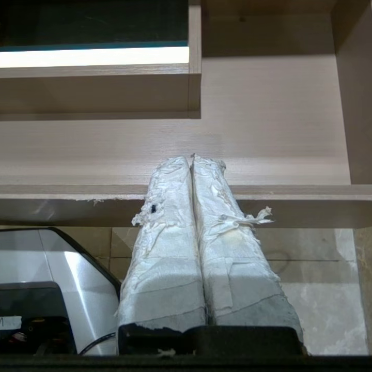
> What distance is there between point x=176, y=25 and the drawer located at x=87, y=150? Roughly is fine.
About 0.31 metres apart.
> Work out how far point x=334, y=182 is from point x=308, y=298. Roughly is fine.
Roughly 0.30 metres in a straight line.
> Guess how far the drawer located at x=87, y=150 is from the lens. Roughly is fine.
0.55 metres or so.
> How far is point x=334, y=182 from me, looking through this camera? Roughly is fine.
The depth is 0.54 metres.
> From the camera, how far is point x=176, y=25? Roughly is fine.
It's about 0.64 metres away.
> how far away is point x=68, y=135 from the camera in this shot
Roughly is fine.
Looks like 0.56 metres.
